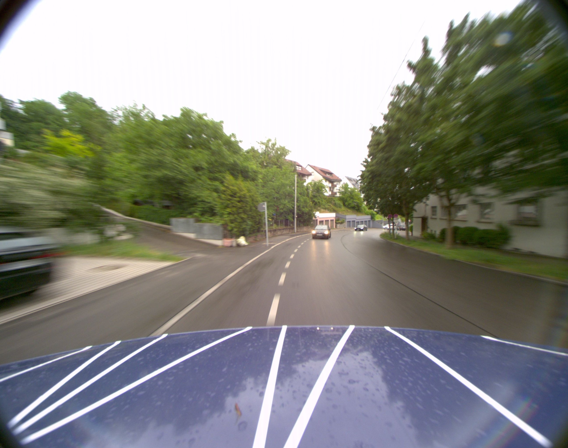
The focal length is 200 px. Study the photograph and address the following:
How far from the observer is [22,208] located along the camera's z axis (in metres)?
6.41

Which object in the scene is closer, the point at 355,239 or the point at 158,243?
the point at 158,243

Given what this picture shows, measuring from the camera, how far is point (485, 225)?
1391cm

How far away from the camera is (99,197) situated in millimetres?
8484

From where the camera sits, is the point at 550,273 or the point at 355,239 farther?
the point at 355,239

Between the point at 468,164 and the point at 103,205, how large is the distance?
14873 millimetres

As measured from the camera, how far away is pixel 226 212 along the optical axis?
1280cm

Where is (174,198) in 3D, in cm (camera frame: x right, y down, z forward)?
(-828, -209, 1488)

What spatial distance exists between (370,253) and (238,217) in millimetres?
8486

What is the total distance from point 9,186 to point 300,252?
36.3 feet

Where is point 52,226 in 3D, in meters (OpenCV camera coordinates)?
(-8.25, 0.03, 7.07)

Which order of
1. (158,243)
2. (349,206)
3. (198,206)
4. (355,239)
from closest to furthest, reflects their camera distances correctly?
(158,243), (198,206), (355,239), (349,206)

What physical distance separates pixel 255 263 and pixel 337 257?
161 inches

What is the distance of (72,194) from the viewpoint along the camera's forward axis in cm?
788

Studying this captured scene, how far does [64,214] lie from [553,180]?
58.2 feet

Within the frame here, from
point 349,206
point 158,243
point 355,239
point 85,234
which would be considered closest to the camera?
point 85,234

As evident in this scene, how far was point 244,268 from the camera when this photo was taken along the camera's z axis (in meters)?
7.46

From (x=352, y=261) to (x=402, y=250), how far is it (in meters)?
6.61

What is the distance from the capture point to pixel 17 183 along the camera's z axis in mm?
6910

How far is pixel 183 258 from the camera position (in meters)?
8.63

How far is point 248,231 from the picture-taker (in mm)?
14374

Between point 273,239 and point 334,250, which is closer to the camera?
point 334,250

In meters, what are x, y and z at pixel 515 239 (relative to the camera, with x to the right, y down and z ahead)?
(13.12, 0.77, 11.38)
